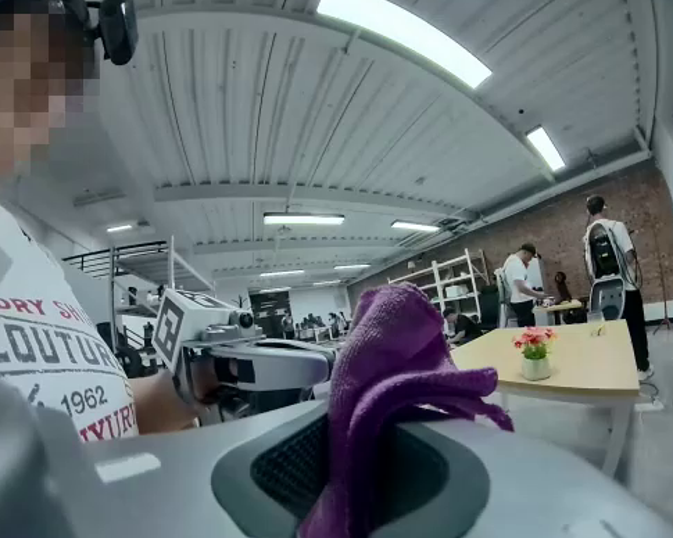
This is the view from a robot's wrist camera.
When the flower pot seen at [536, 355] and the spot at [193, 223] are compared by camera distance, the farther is the spot at [193, 223].
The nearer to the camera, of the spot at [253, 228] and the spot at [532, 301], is the spot at [532, 301].
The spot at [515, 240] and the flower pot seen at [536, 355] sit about 4.30m from each other.
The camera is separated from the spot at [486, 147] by 2.28m.
